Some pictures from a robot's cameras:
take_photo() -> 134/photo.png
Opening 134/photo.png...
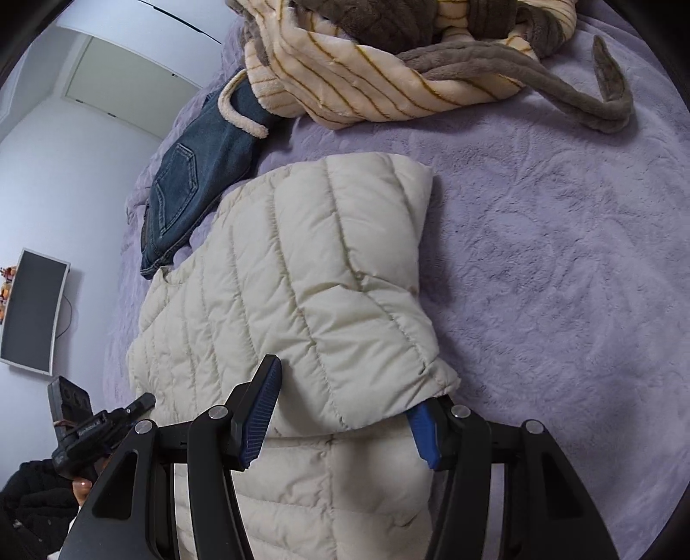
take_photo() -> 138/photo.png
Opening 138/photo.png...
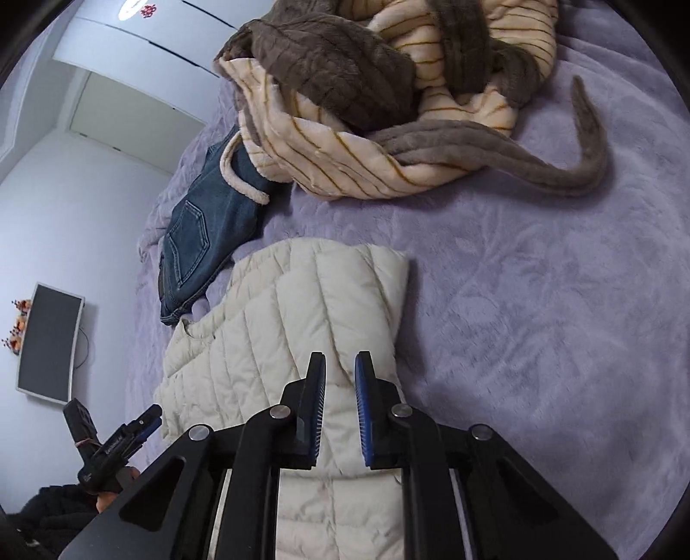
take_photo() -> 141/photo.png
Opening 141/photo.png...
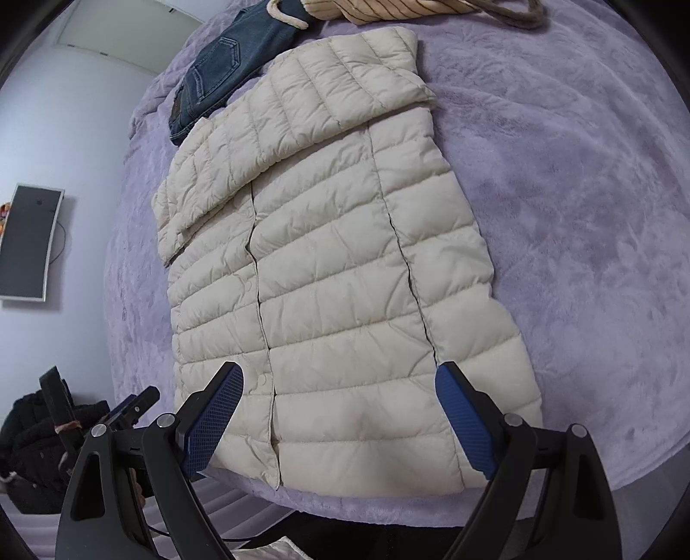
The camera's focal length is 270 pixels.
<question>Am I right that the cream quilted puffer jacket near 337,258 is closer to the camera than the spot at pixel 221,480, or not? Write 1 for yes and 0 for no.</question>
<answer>1</answer>
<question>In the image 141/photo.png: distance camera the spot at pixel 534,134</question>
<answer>~0.143 m</answer>
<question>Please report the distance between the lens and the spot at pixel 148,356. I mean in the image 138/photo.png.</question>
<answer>~0.603 m</answer>
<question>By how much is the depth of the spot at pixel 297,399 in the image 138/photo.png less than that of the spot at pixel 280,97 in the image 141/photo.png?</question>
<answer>0.136 m</answer>
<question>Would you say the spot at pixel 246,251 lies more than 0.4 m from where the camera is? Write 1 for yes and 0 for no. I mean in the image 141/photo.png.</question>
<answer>0</answer>
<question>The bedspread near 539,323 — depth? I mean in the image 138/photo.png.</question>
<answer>~0.125 m</answer>
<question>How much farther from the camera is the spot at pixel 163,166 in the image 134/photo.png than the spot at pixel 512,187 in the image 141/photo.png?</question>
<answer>0.221 m</answer>
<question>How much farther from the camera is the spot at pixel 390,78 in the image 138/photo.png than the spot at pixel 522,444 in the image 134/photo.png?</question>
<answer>0.101 m</answer>
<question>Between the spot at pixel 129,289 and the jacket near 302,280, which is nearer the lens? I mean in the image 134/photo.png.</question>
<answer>the jacket near 302,280</answer>
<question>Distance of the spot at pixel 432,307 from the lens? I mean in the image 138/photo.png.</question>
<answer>~0.175 m</answer>
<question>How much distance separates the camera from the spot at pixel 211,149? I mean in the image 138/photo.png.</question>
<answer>~0.439 m</answer>
